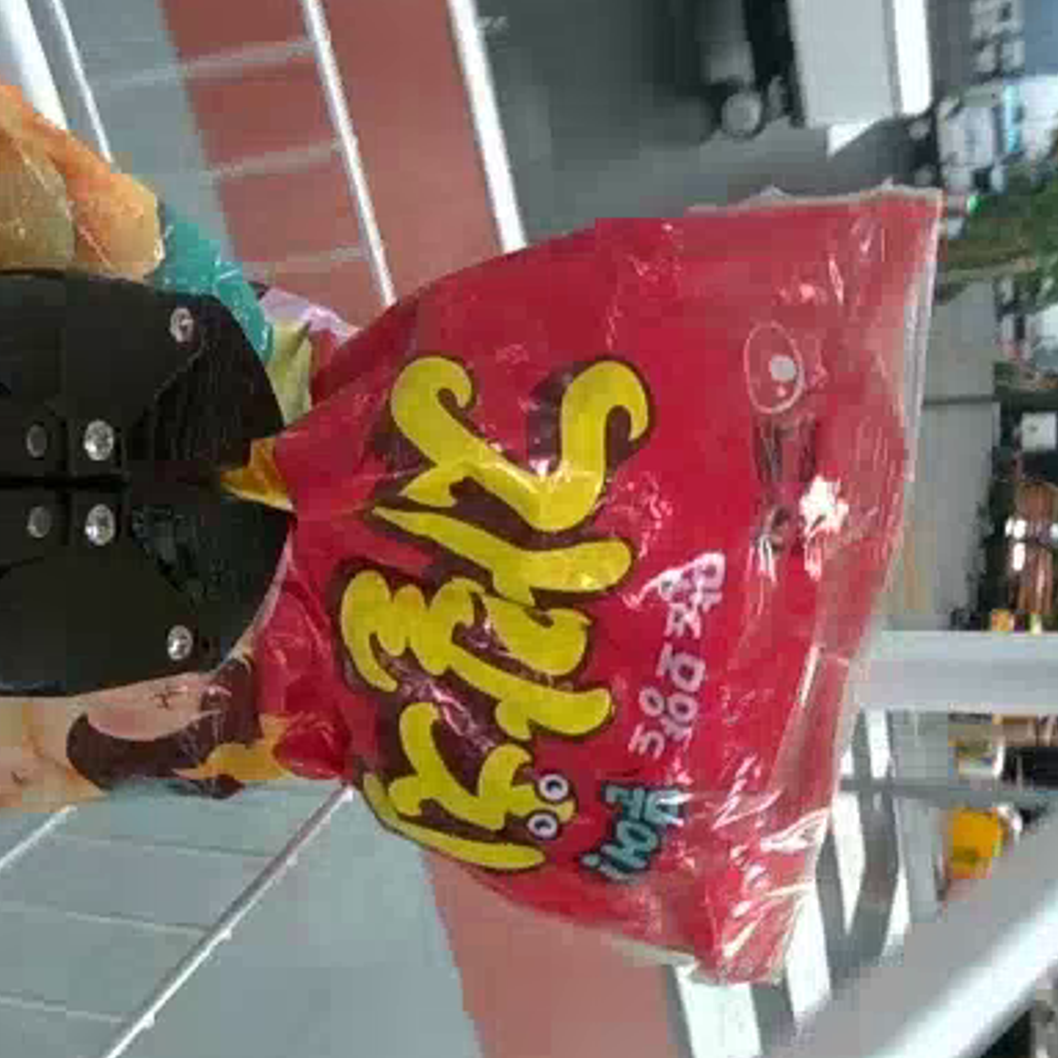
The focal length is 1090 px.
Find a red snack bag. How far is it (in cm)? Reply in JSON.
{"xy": [599, 480], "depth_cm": 18.4}
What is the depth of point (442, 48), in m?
2.221
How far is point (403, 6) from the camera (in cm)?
210.4
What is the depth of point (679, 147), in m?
3.535
